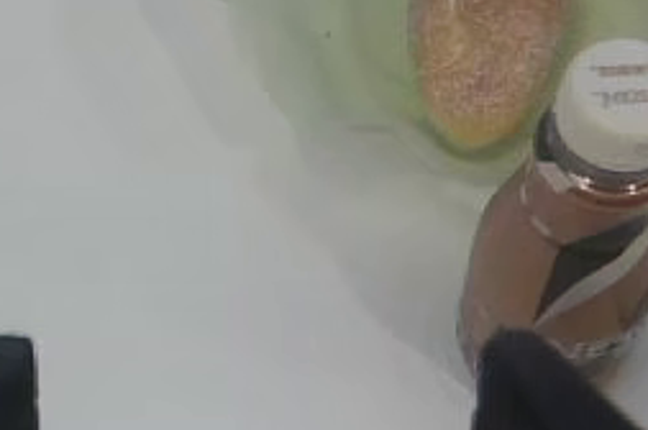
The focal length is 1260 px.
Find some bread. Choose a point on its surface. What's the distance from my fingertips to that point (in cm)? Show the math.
Where the fingertips would meet: pixel (254, 424), depth ≈ 12.0 cm
Bread: pixel (493, 11), depth ≈ 46.2 cm
Ahead = object depth - fingertip depth = 46.2 - 12.0 = 34.2 cm
Right of the fingertips ≈ 9.4 cm
Down from the fingertips ≈ -6.2 cm
Straight-line distance = √(ahead² + right² + down²) = √(34.2² + 9.4² + (-6.2)²) = 36.0 cm
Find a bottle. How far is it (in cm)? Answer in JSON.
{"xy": [567, 267], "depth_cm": 35.6}
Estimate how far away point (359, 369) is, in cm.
44.8
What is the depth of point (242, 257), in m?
0.475
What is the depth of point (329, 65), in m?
0.520
